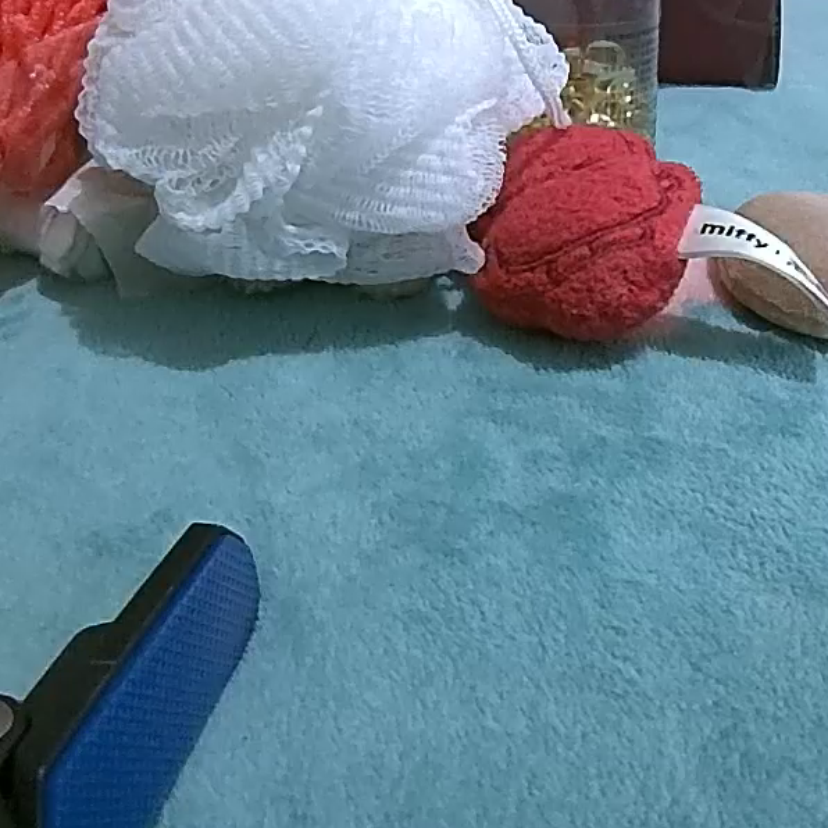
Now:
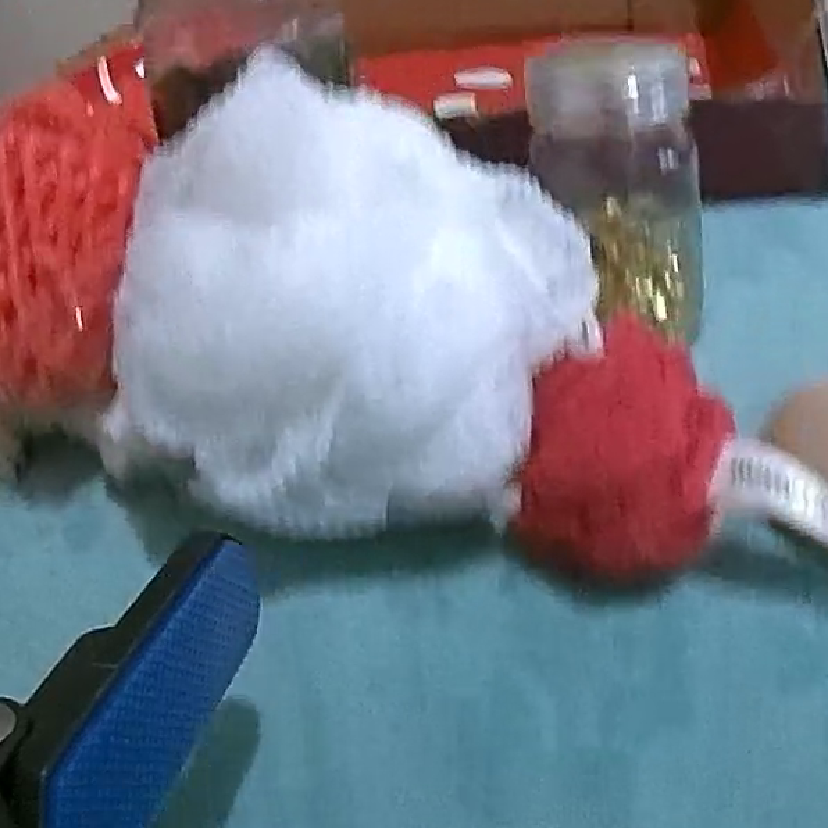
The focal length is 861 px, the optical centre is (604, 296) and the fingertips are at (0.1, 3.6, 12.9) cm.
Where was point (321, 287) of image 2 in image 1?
[311, 6]
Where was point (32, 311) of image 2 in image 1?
out of view
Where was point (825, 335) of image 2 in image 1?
[773, 178]
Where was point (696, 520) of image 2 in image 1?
[668, 268]
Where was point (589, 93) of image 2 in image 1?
out of view
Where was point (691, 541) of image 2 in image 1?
[662, 288]
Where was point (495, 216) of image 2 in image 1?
out of view
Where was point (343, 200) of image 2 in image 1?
out of view
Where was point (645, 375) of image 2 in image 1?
[613, 150]
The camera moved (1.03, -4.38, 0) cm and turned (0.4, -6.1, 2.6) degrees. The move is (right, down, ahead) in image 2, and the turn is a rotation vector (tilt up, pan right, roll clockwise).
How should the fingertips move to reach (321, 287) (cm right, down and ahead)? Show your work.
Same point in image 1: (311, 6)
Lens distortion: too large to triangulate
Depth by eye ≈ 13.4 cm
Right of the camera ≈ -4.6 cm
Down from the camera ≈ -0.1 cm
Offset = (right, down, depth) − fingertips = (-4.6, -0.1, 13.4) − (0.1, 3.6, 12.9) = (-4.7, -3.7, 0.5) cm
Would the fingertips close on that exact spot? no
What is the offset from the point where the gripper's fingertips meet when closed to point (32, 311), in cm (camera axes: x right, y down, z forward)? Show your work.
Same point in image 1: out of view, so can't triangulate
Depth by eye ≈ 16.3 cm
Right of the camera ≈ -12.9 cm
Down from the camera ≈ 0.4 cm
Offset = (right, down, depth) − fingertips = (-12.9, 0.4, 16.3) − (0.1, 3.6, 12.9) = (-13.0, -3.2, 3.4) cm
Would the fingertips close on that exact spot? no
